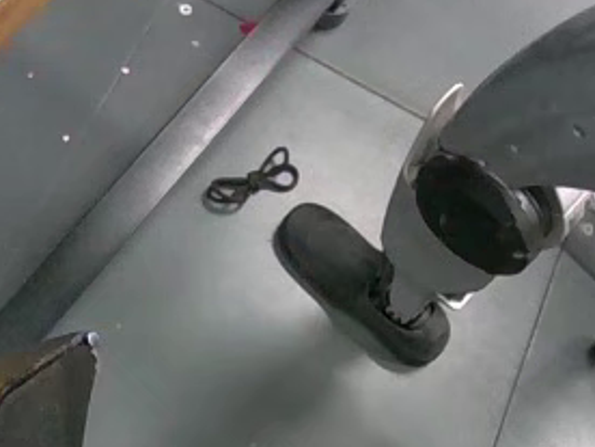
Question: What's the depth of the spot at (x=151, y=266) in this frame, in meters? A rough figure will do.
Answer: ~0.78 meters.

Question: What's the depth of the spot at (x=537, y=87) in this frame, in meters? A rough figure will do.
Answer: ~0.39 meters.

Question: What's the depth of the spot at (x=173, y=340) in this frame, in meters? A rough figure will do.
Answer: ~0.76 meters.

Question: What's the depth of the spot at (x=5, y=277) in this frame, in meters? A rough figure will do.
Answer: ~0.77 meters.

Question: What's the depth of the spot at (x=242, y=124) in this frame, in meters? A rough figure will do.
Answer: ~0.84 meters.

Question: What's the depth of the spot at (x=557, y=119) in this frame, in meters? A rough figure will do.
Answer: ~0.38 meters.

